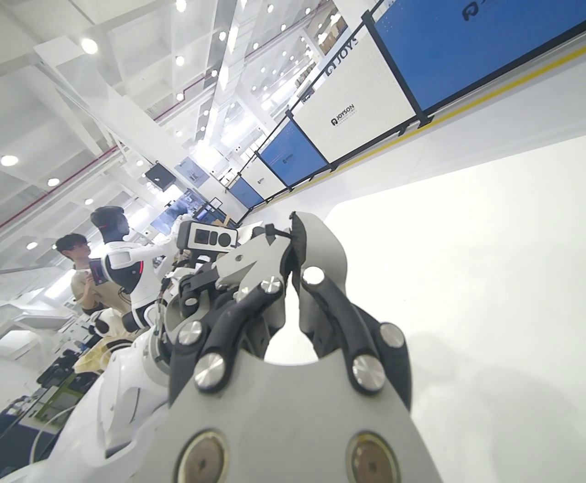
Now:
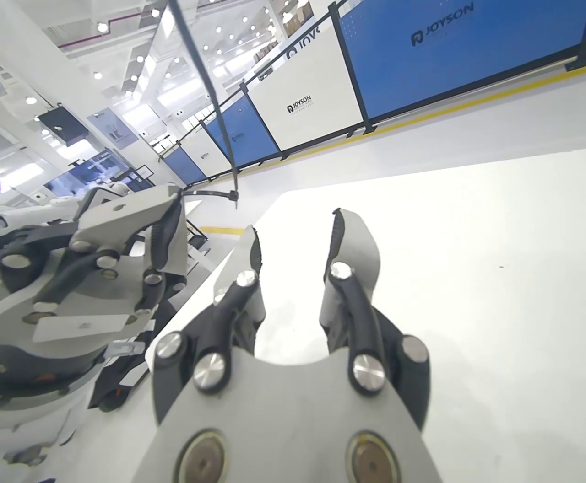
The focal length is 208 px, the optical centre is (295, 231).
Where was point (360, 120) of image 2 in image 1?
[412, 114]
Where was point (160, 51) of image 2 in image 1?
[220, 102]
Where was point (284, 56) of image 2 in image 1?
[324, 73]
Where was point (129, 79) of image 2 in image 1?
[200, 130]
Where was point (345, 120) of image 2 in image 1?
[394, 119]
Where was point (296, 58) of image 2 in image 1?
[336, 73]
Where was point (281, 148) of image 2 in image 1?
[329, 160]
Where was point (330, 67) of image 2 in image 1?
[371, 72]
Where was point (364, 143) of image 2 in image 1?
[420, 137]
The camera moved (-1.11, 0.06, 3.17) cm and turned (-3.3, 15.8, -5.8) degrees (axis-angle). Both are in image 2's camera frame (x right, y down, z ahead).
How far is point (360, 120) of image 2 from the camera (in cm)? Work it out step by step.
Match in image 1: (412, 114)
Lens distortion: small
Without the rotation = (412, 114) rotated by (3.3, -15.8, 5.8) degrees = (358, 121)
Disparity in x = 358 - 360 = -2 px, too small to triangulate
Depth by eye ≈ 231.1 cm
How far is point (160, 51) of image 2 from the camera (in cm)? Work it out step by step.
Match in image 1: (220, 102)
Lens distortion: small
Without the rotation = (220, 102) rotated by (3.3, -15.8, 5.8) degrees = (159, 52)
Disparity in x = 159 - 160 = -1 px, too small to triangulate
Depth by eye ≈ 486.3 cm
